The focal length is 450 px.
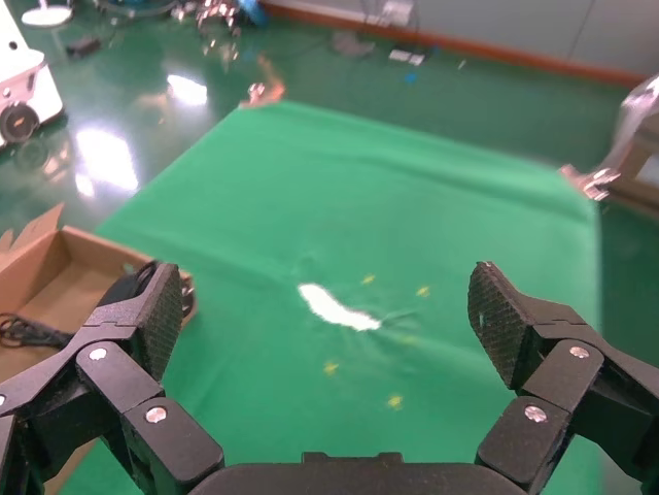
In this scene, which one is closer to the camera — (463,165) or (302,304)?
(302,304)

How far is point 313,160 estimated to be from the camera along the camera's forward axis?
68.5 cm

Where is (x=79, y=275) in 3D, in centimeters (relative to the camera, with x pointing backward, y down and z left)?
(-49.1, 3.2, 28.6)

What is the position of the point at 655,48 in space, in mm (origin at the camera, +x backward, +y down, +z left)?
(-2517, -1061, -1736)

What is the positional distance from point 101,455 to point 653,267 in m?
1.762

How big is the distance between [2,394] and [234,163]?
1.971ft

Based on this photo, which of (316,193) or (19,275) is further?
(316,193)

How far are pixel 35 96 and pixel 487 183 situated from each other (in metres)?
2.188

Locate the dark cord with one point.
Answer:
(26, 330)

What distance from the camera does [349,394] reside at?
42.6cm

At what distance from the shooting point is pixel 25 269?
453 millimetres

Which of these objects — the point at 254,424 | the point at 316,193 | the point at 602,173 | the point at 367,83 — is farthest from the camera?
the point at 367,83

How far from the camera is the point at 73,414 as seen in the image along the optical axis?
0.313 ft

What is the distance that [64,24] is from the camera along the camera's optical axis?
9.773ft

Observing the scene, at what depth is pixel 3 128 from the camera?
1.873m

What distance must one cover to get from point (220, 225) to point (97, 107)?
2108mm

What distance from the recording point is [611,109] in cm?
248.6

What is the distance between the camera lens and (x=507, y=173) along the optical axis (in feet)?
2.278
